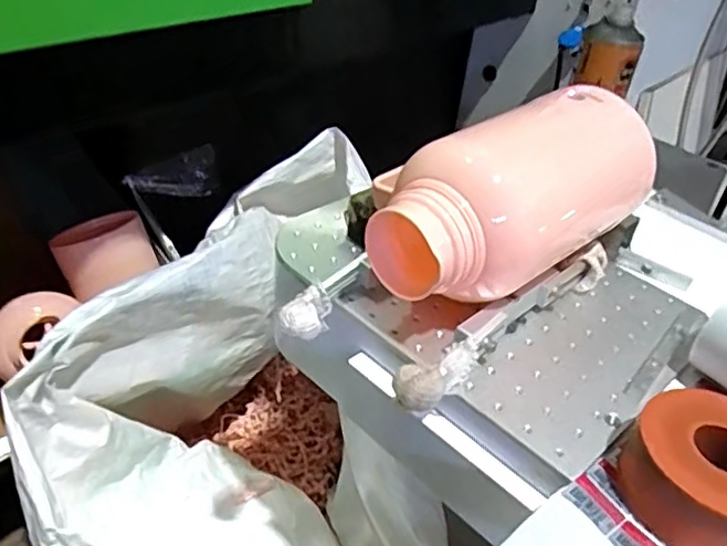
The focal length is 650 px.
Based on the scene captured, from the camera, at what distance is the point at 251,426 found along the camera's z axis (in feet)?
3.739

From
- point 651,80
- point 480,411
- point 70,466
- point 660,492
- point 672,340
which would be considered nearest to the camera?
point 660,492

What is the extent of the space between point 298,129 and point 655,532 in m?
0.935

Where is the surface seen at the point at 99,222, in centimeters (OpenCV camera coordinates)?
(-38.7, -7.4, 95.7)

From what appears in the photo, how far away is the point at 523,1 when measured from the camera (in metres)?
1.339

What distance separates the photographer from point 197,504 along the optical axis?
796mm

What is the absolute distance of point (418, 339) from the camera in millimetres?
510

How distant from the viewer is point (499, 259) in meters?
0.482

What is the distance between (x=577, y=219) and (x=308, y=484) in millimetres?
701

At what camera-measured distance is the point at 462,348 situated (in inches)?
18.34

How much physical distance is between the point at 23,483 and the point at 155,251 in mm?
433

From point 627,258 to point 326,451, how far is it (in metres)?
0.647

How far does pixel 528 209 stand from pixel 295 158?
627 mm

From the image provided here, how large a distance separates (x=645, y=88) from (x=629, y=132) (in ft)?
3.545

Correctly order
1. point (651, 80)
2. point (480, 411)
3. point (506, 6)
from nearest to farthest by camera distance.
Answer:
point (480, 411), point (506, 6), point (651, 80)

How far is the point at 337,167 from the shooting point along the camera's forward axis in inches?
43.11

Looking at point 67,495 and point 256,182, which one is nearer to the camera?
point 67,495

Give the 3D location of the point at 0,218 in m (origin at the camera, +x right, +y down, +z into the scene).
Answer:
(-0.548, -0.083, 0.984)

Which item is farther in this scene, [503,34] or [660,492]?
[503,34]

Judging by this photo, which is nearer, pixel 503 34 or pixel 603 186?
pixel 603 186

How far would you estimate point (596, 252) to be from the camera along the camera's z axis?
0.580 m

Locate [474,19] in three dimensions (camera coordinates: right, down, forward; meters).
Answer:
(0.230, -0.526, 1.352)

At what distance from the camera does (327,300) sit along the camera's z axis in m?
0.522
